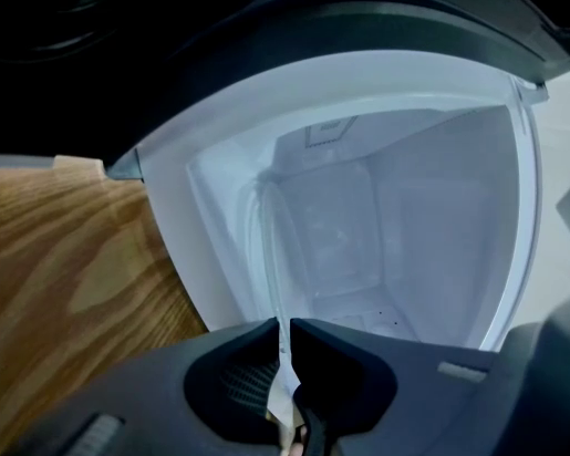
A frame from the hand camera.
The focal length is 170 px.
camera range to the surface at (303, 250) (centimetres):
34
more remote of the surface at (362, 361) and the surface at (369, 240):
surface at (369, 240)
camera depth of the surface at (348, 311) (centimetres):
31
